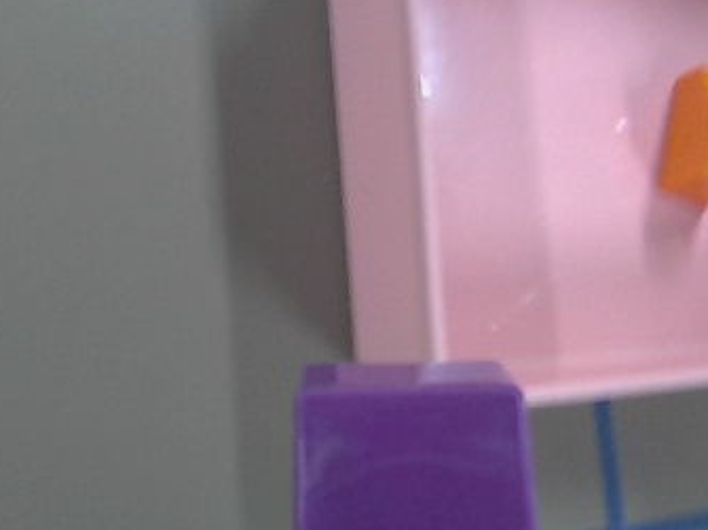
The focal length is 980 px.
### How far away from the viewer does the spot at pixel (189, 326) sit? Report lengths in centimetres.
40.8

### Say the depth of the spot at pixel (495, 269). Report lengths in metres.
0.459

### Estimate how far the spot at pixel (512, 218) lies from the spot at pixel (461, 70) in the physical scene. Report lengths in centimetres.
7.3

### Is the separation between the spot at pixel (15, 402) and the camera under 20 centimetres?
Nope.

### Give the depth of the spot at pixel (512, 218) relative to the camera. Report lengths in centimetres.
46.5

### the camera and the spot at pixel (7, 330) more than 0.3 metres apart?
Yep.

